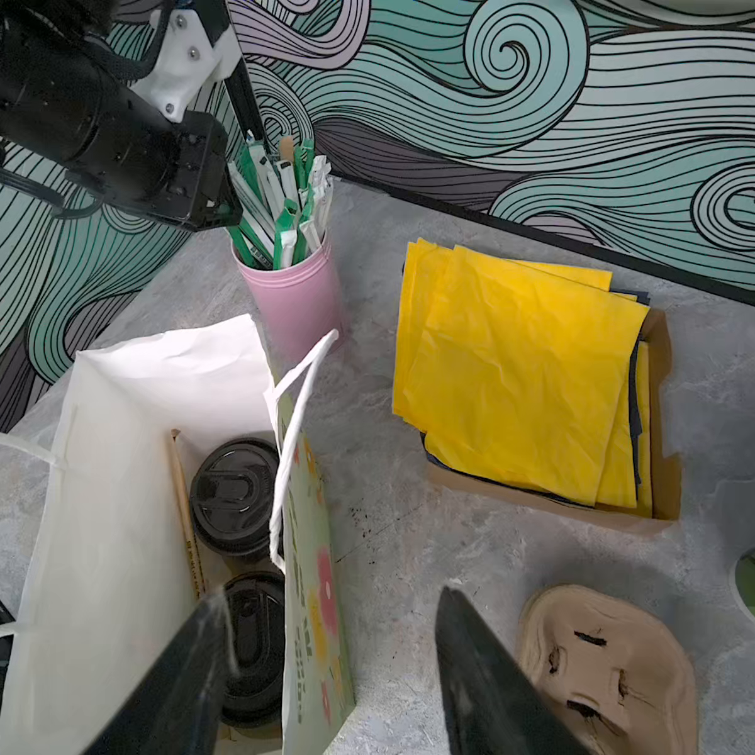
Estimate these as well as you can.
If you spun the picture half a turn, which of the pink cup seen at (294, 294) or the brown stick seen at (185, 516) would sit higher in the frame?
the brown stick
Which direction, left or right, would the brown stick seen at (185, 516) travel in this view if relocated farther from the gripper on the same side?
left
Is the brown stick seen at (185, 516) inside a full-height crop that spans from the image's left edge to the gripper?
yes
